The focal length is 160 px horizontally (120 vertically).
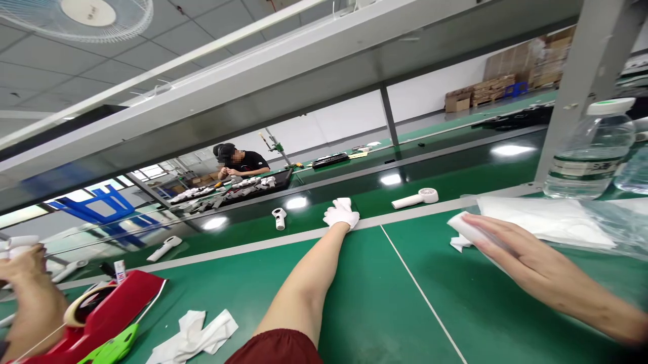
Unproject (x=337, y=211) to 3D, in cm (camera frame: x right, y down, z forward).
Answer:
(5.2, 11.6, 46.3)

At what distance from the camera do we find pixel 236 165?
1.688 meters

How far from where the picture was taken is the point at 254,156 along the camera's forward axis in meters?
1.692

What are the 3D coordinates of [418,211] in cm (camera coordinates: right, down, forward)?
(25.7, 10.0, 41.1)

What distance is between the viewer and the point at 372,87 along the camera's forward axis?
93.2 centimetres

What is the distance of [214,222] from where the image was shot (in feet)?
13.336

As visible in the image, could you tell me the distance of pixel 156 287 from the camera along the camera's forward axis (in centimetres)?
42.1

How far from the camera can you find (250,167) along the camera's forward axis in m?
1.766

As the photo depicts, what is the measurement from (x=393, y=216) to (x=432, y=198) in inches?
5.17

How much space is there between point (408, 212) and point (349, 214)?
153 mm

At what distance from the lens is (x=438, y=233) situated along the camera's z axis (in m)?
0.333

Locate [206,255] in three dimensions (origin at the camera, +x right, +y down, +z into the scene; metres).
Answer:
(-0.334, 0.290, 0.470)

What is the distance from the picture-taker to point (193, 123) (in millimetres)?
1163

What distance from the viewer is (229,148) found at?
1.544 metres
